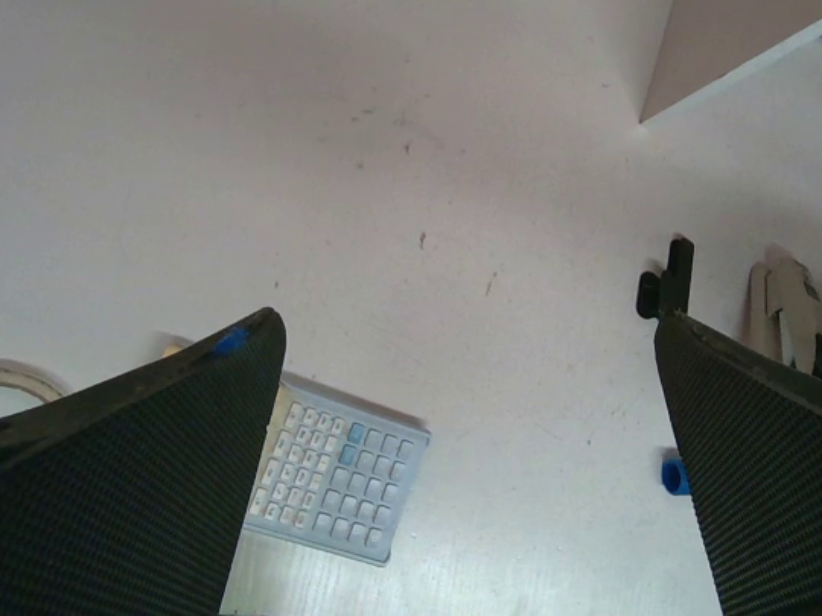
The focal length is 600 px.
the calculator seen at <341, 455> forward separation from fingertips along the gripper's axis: 5.0 cm
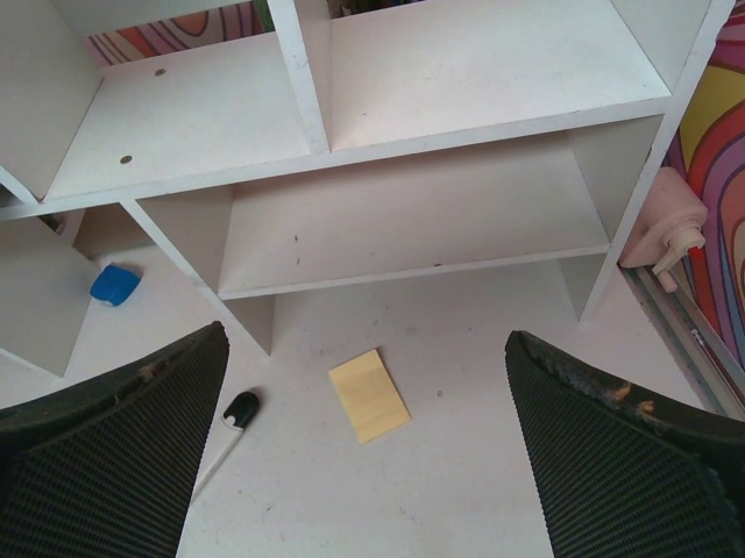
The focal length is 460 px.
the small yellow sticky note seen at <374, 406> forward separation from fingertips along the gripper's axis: 10.4 cm
